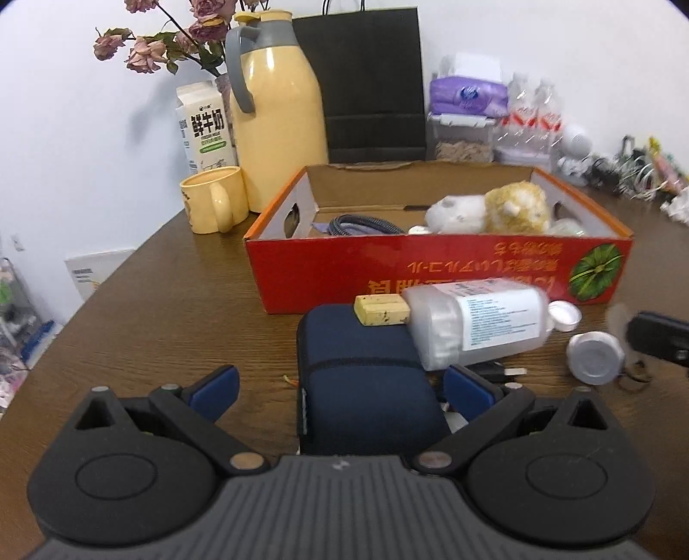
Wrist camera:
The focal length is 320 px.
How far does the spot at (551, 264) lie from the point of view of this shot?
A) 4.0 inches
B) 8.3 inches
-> B) 8.3 inches
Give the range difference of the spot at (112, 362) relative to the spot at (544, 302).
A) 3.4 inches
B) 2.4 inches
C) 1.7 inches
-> B) 2.4 inches
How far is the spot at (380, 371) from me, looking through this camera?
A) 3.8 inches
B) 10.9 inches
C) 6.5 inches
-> C) 6.5 inches
